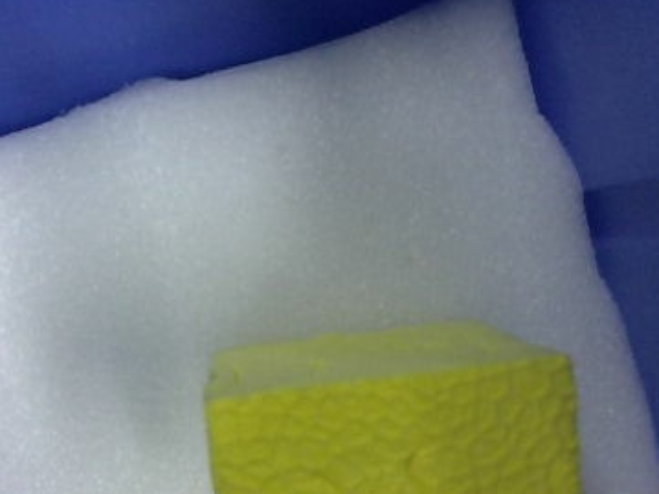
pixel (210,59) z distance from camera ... 19 cm
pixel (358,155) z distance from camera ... 20 cm
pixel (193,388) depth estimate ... 19 cm
